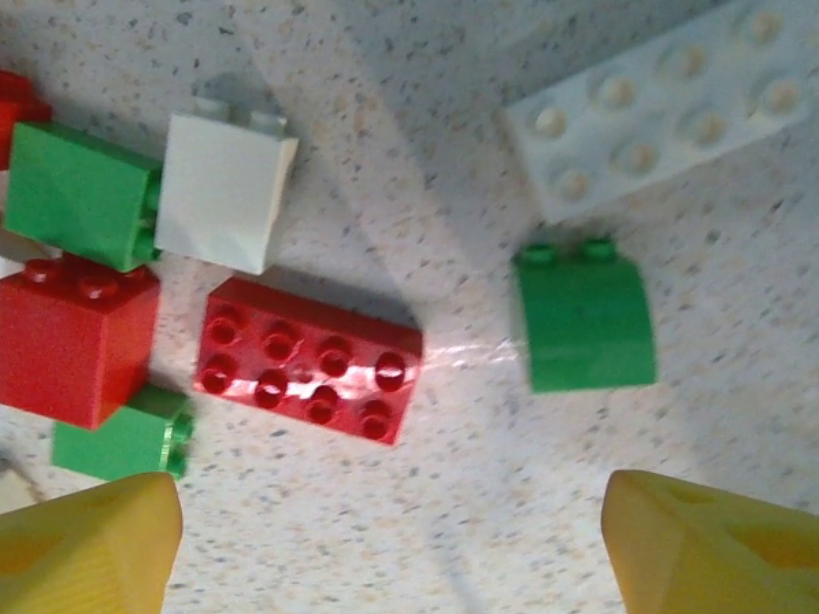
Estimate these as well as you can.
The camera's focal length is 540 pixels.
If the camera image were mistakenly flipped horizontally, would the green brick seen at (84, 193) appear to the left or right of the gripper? Right.
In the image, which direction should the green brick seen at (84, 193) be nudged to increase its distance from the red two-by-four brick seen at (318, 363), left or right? Left.
